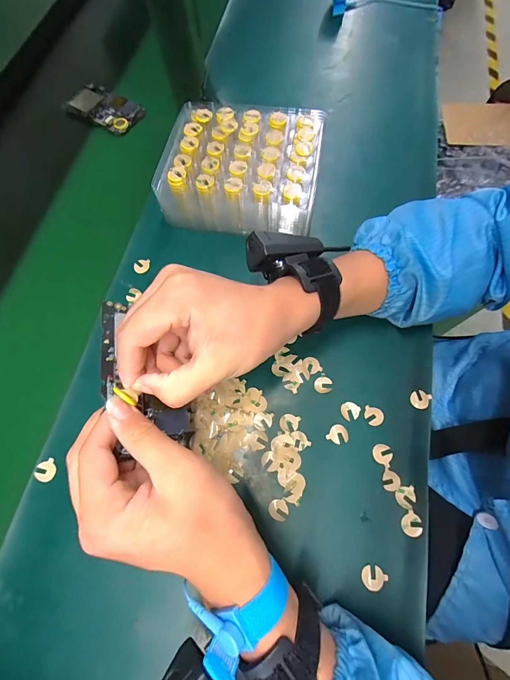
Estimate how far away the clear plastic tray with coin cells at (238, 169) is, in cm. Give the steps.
Endpoints: (155, 170), (318, 170)
Actual size ≈ 19.5 cm
Size in pixels = 318 − 155 = 163 px
Focal length ≈ 320 px
Distance = focal length × actual size ÷ size in pixels = 320 × 19.5 ÷ 163 = 38.3 cm
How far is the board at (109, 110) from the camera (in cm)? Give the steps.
Endpoints: (73, 96), (136, 124)
Actual size ≈ 10.4 cm
Size in pixels = √((136 − 73)² + (124 − 96)²) = 69 px
Distance = focal length × actual size ÷ size in pixels = 320 × 10.4 ÷ 69 = 48.2 cm
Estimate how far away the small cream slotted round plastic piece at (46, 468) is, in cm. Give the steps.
Endpoints: (48, 458), (48, 482)
Actual size ≈ 2.3 cm
Size in pixels = 482 − 458 = 24 px
Distance = focal length × actual size ÷ size in pixels = 320 × 2.3 ÷ 24 = 30.7 cm
